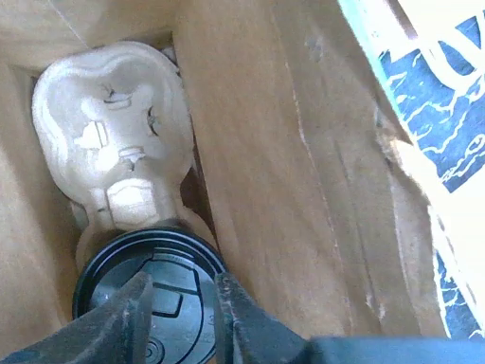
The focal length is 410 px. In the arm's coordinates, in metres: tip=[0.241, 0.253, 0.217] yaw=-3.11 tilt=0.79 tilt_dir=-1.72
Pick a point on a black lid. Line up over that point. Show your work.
Black lid: pixel (169, 253)
Spot straight below the gripper: (163, 254)
Error right in the picture ~ 0.003 m
Error up in the picture ~ 0.001 m
Picture right, in the arm's axes = (cos(yaw), sin(yaw)) = (cos(-3.11), sin(-3.11)) = (-1.000, -0.032)
Picture up, in the arm's axes = (-sin(yaw), cos(yaw)) = (0.032, -1.000)
Move = error right * picture right + error up * picture up = 0.003 * (-1.000, -0.032) + 0.001 * (0.032, -1.000) = (-0.003, -0.001) m
Goal = tip + move = (0.241, 0.253) + (-0.003, -0.001) = (0.238, 0.252) m
Distance to move = sqrt((-0.003)**2 + (-0.001)**2) = 0.003 m
Lined up already (within 0.02 m)? 0.003 < 0.02, so yes
